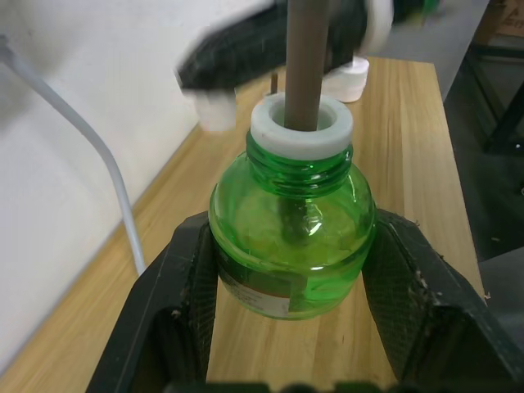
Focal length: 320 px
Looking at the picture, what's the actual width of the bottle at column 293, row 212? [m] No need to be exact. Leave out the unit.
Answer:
0.04
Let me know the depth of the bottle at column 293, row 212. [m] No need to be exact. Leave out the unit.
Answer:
0.07
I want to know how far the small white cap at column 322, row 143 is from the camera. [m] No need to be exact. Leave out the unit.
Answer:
0.06
